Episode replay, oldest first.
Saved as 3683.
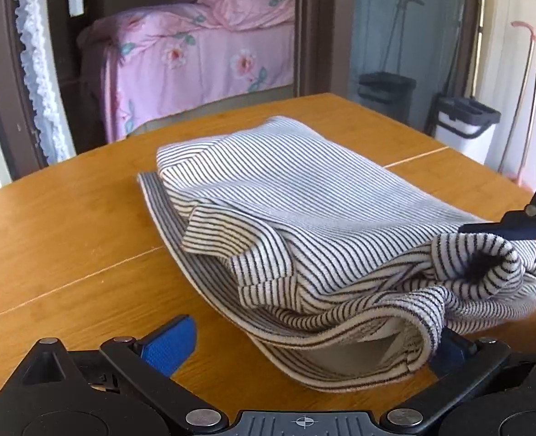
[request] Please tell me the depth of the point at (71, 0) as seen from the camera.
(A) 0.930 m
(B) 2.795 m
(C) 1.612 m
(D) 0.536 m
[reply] B
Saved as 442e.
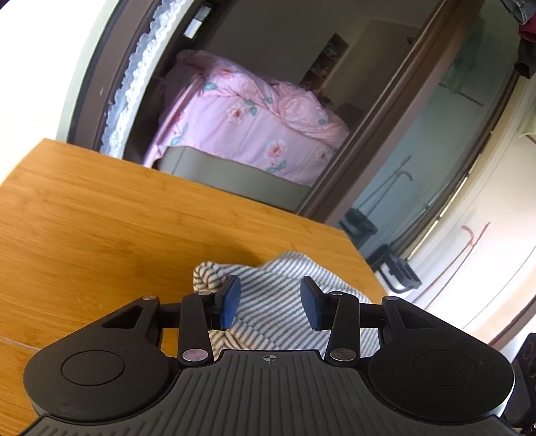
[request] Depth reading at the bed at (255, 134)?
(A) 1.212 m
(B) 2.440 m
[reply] A
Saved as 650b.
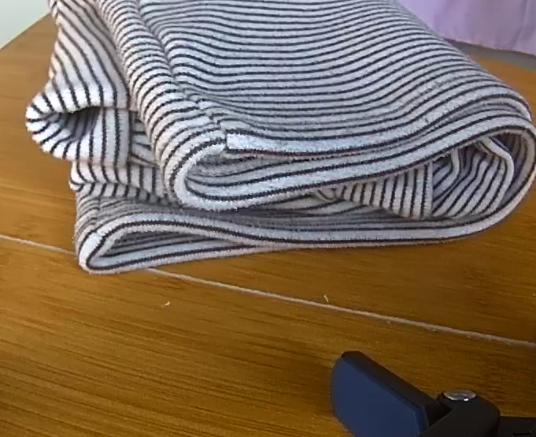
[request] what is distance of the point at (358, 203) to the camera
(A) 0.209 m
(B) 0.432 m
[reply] A
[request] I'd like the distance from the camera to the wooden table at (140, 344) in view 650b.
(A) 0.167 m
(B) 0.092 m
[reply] A
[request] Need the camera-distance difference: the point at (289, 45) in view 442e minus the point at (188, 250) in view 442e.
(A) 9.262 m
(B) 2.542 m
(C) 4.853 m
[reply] B
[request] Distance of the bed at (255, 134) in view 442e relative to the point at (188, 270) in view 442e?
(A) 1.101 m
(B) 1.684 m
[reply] A
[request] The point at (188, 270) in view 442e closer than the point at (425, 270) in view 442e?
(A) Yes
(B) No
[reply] A
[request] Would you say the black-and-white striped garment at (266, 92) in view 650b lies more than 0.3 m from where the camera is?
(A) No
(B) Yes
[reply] A
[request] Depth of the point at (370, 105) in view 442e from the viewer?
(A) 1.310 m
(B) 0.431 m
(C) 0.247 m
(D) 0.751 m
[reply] D
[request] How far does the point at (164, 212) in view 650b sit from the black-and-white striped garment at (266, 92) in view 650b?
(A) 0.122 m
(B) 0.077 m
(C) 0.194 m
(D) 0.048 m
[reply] D
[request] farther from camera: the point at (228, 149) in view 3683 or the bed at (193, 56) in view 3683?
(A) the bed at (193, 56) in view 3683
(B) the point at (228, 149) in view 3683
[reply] A
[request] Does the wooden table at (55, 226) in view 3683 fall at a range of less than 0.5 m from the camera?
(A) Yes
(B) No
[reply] A
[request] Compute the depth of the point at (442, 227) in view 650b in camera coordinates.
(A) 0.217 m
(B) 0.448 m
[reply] A
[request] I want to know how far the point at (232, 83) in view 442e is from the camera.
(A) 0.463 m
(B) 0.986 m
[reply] B
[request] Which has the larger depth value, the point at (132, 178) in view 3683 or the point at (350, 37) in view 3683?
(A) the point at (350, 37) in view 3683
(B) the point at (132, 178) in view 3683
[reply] A
